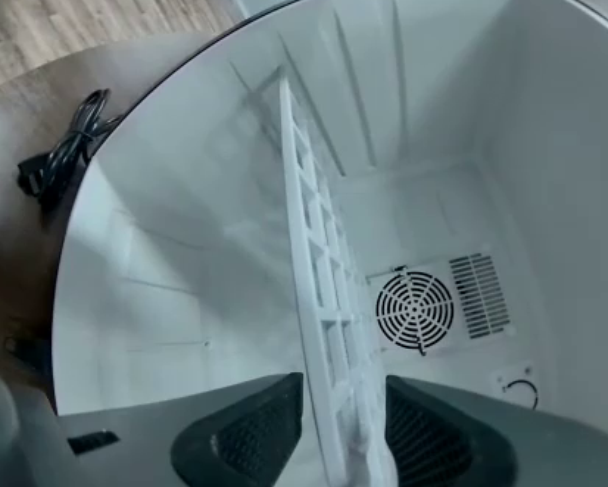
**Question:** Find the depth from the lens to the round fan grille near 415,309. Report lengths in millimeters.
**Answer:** 201 mm

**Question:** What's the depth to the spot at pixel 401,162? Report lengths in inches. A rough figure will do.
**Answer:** 10 in

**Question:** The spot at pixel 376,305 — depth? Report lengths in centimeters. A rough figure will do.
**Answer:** 22 cm

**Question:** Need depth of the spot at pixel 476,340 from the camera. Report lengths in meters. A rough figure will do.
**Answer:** 0.17 m

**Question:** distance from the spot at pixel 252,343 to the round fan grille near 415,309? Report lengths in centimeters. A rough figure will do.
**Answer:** 20 cm

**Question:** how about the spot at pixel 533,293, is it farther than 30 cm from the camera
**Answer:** no

